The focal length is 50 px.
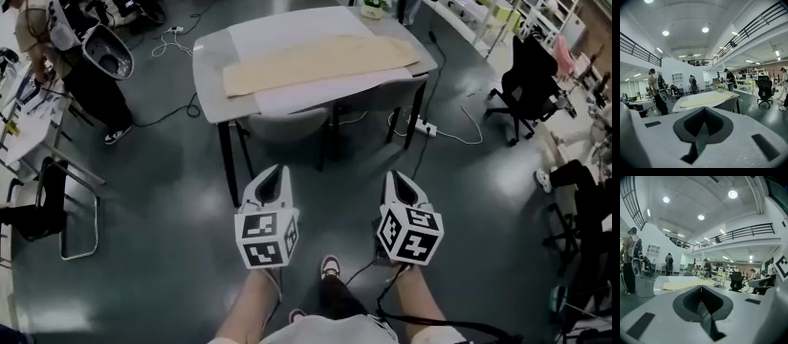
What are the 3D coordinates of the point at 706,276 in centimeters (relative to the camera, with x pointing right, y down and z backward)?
(12.9, 97.7, -277.5)

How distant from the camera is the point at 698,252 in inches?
215.77

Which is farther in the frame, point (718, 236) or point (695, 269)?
point (718, 236)

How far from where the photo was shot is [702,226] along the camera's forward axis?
18.248 feet

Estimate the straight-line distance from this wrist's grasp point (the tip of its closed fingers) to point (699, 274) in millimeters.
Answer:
1238

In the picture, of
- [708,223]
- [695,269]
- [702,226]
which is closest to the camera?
[695,269]

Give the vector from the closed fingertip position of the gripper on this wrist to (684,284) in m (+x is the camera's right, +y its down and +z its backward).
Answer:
(-0.290, 0.325, -0.553)

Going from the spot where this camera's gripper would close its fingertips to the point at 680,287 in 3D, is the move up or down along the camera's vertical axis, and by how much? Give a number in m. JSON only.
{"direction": "down", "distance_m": 0.314}

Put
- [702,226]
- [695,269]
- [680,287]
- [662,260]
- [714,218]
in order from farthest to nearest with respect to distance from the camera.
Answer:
[702,226] > [714,218] > [662,260] > [695,269] > [680,287]

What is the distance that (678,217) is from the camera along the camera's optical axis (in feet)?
14.043

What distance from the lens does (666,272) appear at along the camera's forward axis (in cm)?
268.9

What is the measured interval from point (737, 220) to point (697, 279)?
180.63 inches

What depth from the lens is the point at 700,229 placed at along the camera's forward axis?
19.549 ft

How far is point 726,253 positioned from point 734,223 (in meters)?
2.627

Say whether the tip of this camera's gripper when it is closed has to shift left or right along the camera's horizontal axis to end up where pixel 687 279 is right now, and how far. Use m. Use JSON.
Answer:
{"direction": "left", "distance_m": 0.344}

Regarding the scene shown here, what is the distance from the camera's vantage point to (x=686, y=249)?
6.045 metres

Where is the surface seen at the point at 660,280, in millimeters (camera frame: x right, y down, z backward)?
(-668, 320, -573)

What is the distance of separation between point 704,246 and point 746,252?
4.124 meters

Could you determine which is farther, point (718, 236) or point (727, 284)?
point (718, 236)

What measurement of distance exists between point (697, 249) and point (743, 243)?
4437 millimetres

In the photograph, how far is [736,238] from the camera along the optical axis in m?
2.760

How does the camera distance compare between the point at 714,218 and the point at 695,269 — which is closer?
the point at 695,269

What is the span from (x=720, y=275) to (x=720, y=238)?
313.7 cm

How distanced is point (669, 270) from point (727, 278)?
5.967m

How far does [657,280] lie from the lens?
1.759ft

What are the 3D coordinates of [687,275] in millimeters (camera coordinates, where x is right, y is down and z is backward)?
(-495, 482, -1400)

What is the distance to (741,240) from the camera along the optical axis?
2.244m
